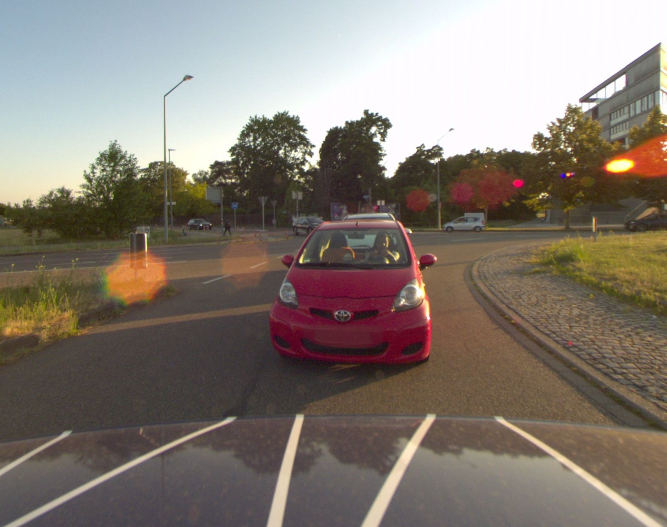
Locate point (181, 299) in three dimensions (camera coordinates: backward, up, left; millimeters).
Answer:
(-7902, -740, 3178)

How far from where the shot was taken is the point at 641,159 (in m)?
41.5

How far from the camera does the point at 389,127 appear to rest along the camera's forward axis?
4980 centimetres

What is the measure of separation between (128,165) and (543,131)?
42.3m

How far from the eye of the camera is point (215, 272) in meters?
11.9

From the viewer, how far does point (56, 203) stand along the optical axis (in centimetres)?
2601

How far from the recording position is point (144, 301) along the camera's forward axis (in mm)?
6826

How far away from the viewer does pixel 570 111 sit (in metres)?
42.1

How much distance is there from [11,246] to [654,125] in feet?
191

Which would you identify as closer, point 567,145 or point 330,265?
point 330,265

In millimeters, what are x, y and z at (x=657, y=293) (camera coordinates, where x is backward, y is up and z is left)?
(-7007, -455, -5305)

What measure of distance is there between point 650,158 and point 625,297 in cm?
4417

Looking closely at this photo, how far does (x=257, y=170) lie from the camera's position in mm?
64057

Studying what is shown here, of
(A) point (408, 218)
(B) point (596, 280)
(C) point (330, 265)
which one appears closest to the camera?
(C) point (330, 265)

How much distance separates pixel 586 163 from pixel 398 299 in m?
46.7

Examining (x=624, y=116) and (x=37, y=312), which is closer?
(x=37, y=312)

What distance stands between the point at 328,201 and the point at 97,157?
3000cm

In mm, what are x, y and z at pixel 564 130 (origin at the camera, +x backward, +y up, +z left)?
(-41408, 14001, -23851)

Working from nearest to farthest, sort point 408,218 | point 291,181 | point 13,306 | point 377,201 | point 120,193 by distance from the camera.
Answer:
point 13,306 < point 120,193 < point 377,201 < point 408,218 < point 291,181

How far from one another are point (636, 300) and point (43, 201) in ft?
105

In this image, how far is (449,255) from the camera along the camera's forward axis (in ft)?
50.7

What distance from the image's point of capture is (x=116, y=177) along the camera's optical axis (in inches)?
1087

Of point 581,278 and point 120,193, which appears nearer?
point 581,278
